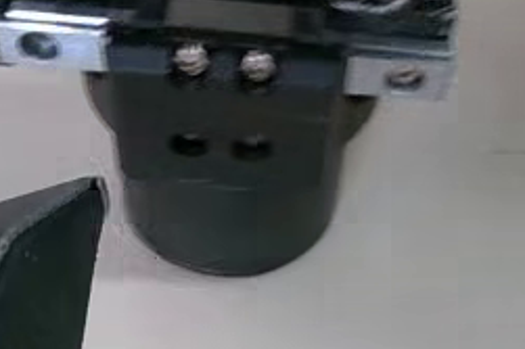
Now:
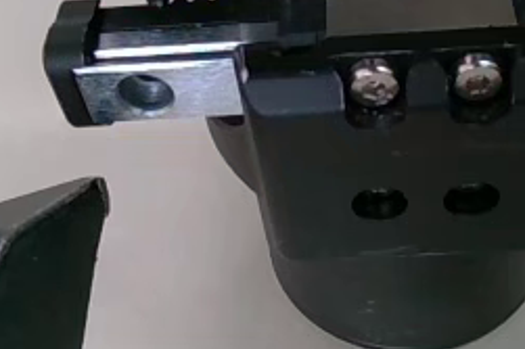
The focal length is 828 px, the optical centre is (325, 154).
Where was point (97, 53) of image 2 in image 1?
[7, 13]
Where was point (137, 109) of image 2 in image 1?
[31, 58]
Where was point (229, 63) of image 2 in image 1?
[99, 34]
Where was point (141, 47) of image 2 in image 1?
[39, 13]
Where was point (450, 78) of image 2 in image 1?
[239, 63]
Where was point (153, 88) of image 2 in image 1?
[44, 45]
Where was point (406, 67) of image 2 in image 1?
[213, 52]
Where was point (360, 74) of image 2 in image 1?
[181, 52]
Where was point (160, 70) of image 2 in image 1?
[51, 32]
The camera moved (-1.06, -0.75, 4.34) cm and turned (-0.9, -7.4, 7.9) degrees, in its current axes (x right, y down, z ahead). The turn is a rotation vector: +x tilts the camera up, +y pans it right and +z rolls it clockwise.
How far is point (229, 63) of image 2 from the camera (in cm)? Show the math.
In image 1: (99, 34)
Lens distortion: small
Without the rotation = (99, 34) rotated by (0.9, 7.4, -7.9) degrees = (195, 48)
Disparity in x = 195 − 229 = -34 px
Pixels from centre = 195 − 325 = -130 px
Depth = (focal length × move right − pixels from centre × move ahead) / disparity = (828 × (-1.06) − (-130) × 4.34) / (-34) = (-877.68 − (-564.2)) / (-34) = -313.48 / (-34) = 9.2 cm
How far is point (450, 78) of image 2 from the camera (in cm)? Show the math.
In image 1: (239, 63)
Lens distortion: small
Without the rotation = (239, 63) rotated by (0.9, 7.4, -7.9) degrees = (333, 56)
Disparity in x = 333 − 450 = -117 px
Pixels from centre = 333 − 325 = 8 px
Depth = (focal length × move right − pixels from centre × move ahead) / disparity = (828 × (-1.06) − 8 × 4.34) / (-117) = (-877.68 − 34.72) / (-117) = -912.4 / (-117) = 7.8 cm
